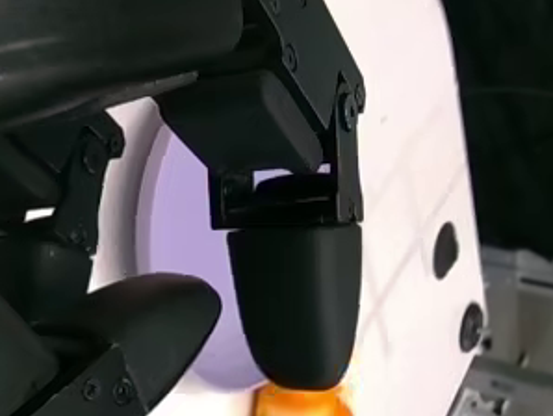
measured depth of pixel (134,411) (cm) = 10.9
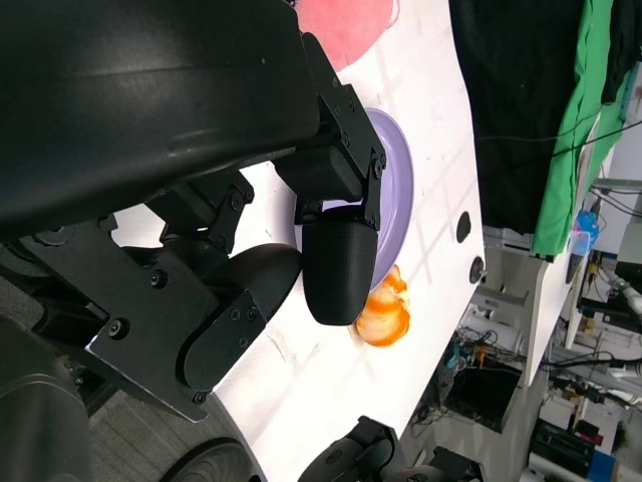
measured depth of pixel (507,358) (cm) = 254.5
